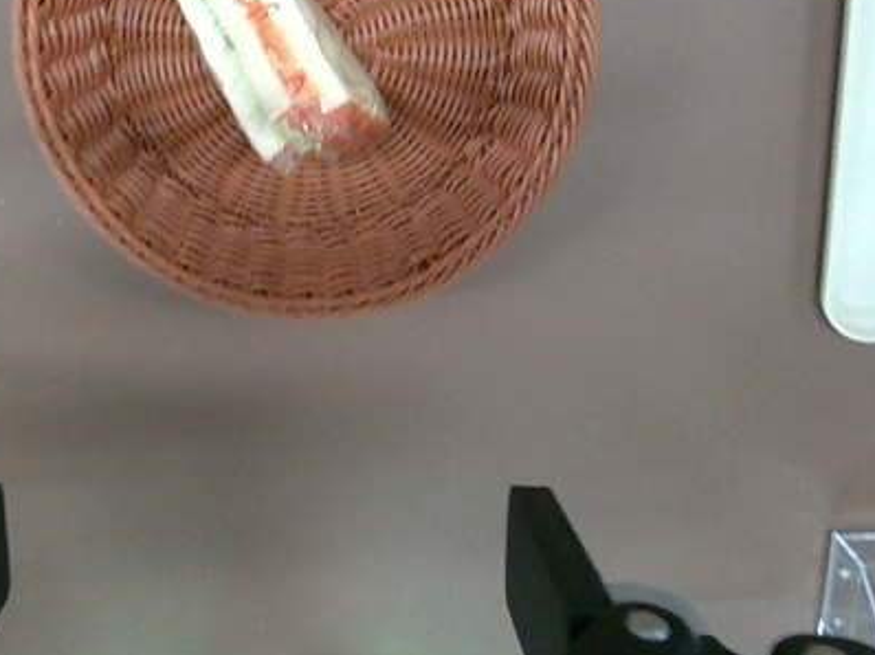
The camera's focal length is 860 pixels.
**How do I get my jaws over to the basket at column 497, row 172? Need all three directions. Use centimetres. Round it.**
right: 11, up: 3, forward: 30

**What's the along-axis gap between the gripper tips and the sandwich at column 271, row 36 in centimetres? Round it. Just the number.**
23

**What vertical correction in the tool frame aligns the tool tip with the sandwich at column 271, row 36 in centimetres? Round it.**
up: 10

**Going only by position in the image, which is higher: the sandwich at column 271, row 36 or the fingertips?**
the sandwich at column 271, row 36

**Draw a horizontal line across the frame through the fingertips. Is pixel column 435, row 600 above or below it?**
below

